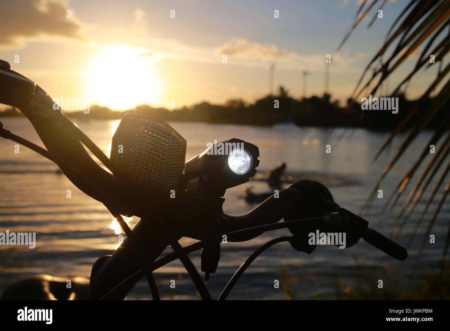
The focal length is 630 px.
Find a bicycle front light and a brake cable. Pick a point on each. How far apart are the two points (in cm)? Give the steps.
Bicycle front light: pixel (222, 166), depth ≈ 52.3 cm
Brake cable: pixel (200, 245), depth ≈ 54.5 cm
Difference in the image plane ≈ 7.0 cm
Depth difference = 54.5 - 52.3 = 2.2 cm
Total distance = sqrt(difference in the image plane^2 + depth difference^2) = sqrt(7.0^2 + 2.2^2) = 7.3 cm
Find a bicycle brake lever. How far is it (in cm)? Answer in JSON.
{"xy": [374, 236], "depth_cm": 61.2}
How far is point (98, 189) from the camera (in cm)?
49.3
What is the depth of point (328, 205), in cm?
60.1
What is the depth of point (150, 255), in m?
0.55
